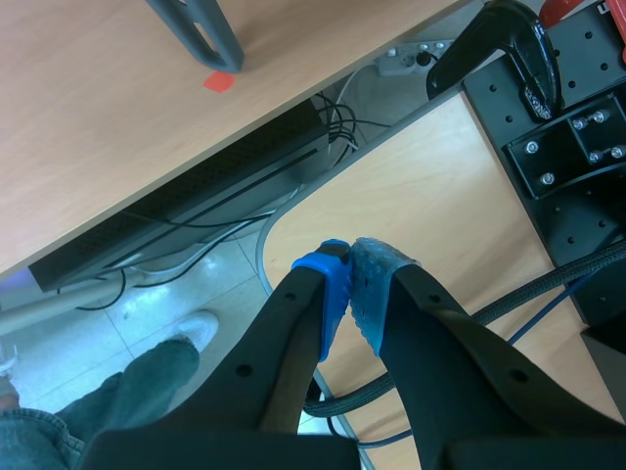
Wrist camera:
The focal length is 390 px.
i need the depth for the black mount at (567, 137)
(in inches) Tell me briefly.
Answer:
Relative to the camera, the black mount at (567, 137) sits at a depth of 12.5 in.
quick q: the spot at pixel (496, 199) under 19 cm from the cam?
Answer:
no
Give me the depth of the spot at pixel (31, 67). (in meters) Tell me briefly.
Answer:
The range from the camera to the spot at pixel (31, 67) is 0.361 m.
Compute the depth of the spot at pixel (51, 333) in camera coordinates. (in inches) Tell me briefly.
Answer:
The range from the camera to the spot at pixel (51, 333) is 42.4 in.
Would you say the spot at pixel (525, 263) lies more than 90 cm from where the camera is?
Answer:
no
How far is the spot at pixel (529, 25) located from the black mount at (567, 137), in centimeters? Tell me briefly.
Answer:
Going straight from the spot at pixel (529, 25) to the black mount at (567, 137) covers 9.5 cm.
